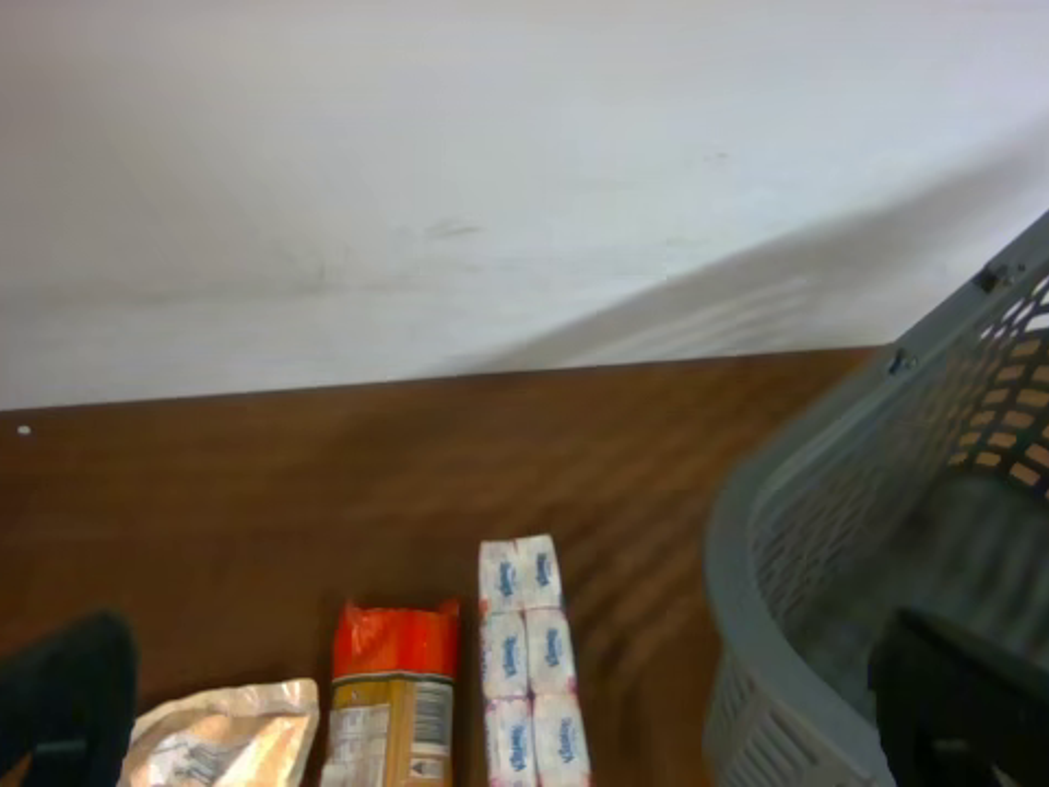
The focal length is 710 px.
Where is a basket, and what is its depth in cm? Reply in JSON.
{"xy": [1047, 385], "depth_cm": 54.8}
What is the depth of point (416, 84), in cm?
48.0
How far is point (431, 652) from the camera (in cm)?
48.9
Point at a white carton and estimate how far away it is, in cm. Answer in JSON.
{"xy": [505, 630], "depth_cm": 45.7}
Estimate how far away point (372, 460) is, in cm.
63.4
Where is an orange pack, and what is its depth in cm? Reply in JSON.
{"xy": [392, 643], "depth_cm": 48.7}
